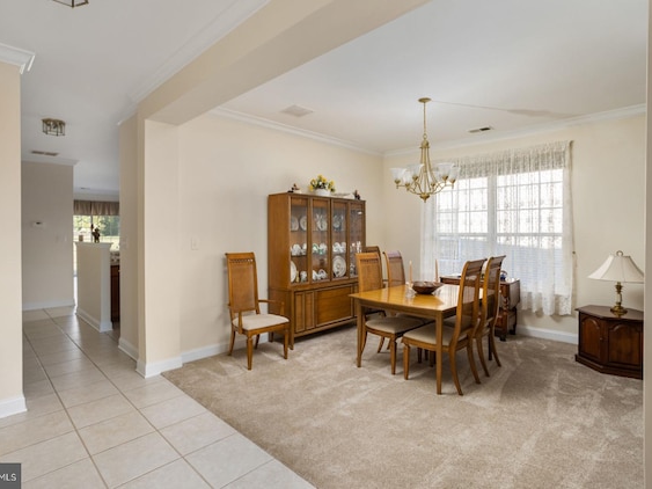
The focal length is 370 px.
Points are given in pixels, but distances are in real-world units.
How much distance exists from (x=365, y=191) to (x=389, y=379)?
3225 millimetres

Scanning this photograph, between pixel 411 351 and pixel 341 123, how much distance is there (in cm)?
279

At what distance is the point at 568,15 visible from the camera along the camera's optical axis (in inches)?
89.8

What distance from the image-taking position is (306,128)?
182 inches

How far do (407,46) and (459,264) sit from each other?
11.2 ft

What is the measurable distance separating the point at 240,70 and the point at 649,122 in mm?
2048

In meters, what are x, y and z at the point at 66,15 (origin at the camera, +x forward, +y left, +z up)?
(2.12, 1.54, 1.36)

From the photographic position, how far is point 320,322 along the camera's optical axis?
4.57 meters

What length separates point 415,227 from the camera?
18.9ft

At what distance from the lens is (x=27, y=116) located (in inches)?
152

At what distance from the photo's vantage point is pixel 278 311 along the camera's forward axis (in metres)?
4.40

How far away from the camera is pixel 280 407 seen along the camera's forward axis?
2.75 metres

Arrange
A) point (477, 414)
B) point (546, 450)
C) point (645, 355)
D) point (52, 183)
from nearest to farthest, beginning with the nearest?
1. point (645, 355)
2. point (546, 450)
3. point (477, 414)
4. point (52, 183)

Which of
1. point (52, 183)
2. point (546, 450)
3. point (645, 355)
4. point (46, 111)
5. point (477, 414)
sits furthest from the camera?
point (52, 183)

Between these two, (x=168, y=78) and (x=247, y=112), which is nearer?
(x=168, y=78)

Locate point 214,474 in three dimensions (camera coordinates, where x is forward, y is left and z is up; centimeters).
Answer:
(199, 61, -126)

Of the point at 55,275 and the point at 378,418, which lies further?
the point at 55,275

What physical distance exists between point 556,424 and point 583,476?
0.57 m

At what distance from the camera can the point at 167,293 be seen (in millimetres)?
3477

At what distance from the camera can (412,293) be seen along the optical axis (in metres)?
3.71

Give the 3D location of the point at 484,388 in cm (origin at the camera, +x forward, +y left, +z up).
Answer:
(313, -133, -121)

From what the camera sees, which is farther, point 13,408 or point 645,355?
point 13,408

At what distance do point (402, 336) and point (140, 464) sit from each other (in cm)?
225
